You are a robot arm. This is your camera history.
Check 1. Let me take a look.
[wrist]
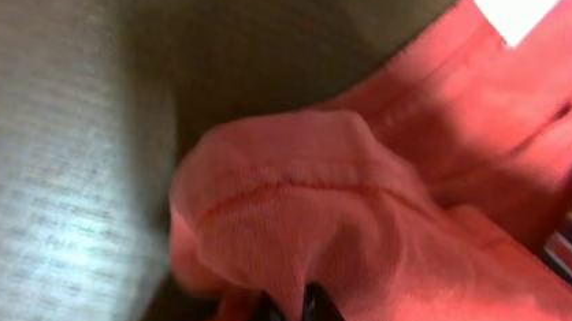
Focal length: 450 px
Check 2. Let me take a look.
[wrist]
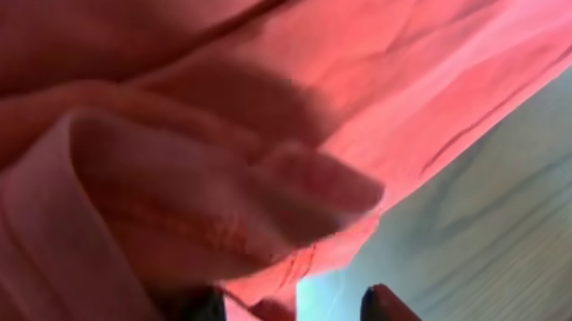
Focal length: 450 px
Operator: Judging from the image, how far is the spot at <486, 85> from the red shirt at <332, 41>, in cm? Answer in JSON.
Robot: {"estimate_cm": 7.9}
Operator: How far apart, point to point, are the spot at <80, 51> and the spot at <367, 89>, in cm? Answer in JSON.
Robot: {"estimate_cm": 7.6}
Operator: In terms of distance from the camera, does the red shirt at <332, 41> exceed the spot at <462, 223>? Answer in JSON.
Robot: {"estimate": false}
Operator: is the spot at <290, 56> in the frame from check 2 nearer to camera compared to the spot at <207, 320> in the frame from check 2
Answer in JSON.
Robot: {"estimate": false}
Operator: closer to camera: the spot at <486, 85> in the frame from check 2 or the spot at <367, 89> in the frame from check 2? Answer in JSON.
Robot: {"estimate": "spot at <367, 89> in the frame from check 2"}
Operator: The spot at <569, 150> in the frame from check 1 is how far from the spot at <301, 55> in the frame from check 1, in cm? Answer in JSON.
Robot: {"estimate_cm": 11.5}
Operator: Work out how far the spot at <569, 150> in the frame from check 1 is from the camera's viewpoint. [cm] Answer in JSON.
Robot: {"estimate_cm": 17.2}
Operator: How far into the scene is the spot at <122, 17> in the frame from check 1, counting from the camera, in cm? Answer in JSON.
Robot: {"estimate_cm": 12.8}
